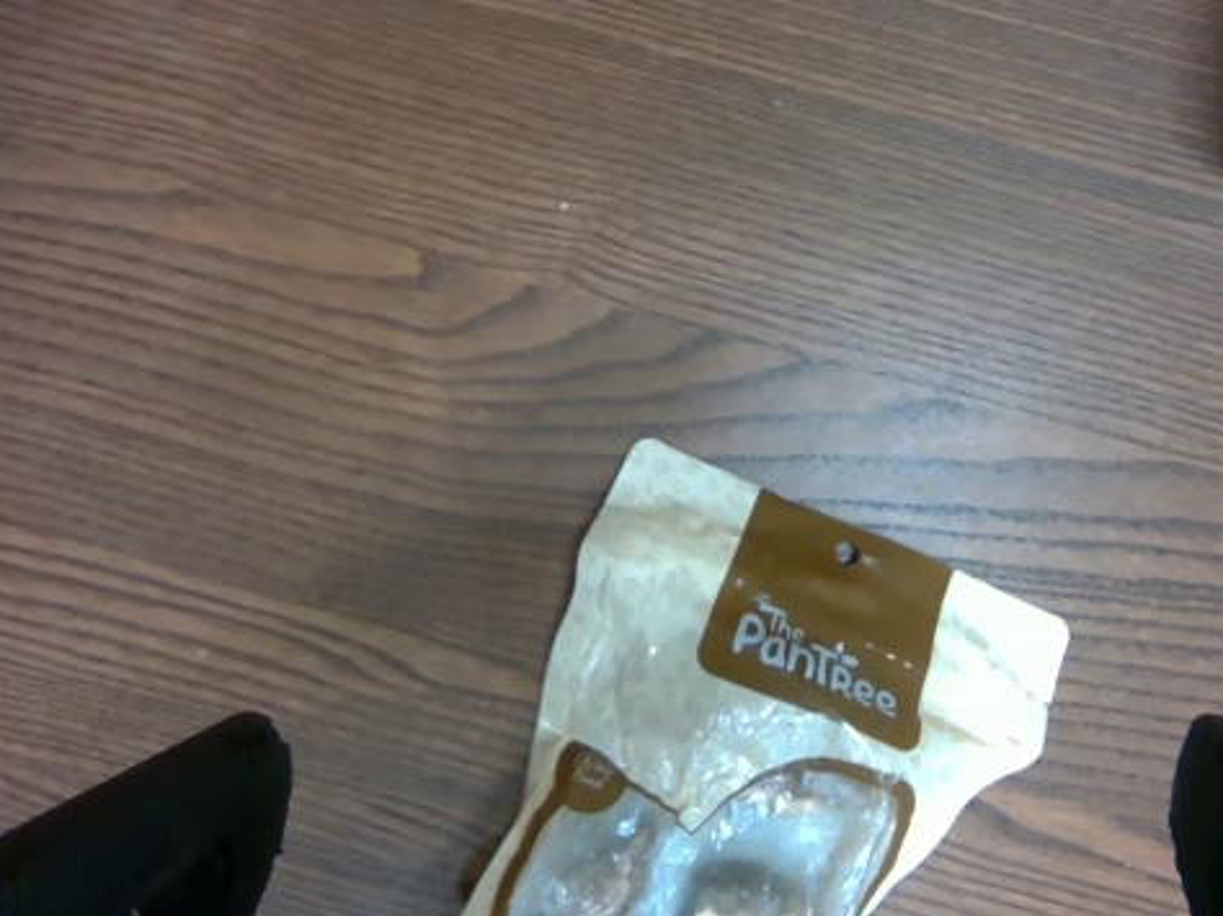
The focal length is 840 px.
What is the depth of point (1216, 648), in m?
0.28
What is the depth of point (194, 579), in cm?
27.4
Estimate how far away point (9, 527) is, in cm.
27.4
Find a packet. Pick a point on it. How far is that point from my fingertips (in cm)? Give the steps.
Where the fingertips would meet: at (712, 764), depth ≈ 9.5 cm
Packet: at (801, 682), depth ≈ 27.1 cm
Ahead = object depth - fingertip depth = 27.1 - 9.5 = 17.6 cm
Right of the fingertips ≈ 2.7 cm
Down from the fingertips ≈ 3.5 cm
Straight-line distance = sqrt(ahead^2 + right^2 + down^2) = sqrt(17.6^2 + 2.7^2 + 3.5^2) = 18.1 cm
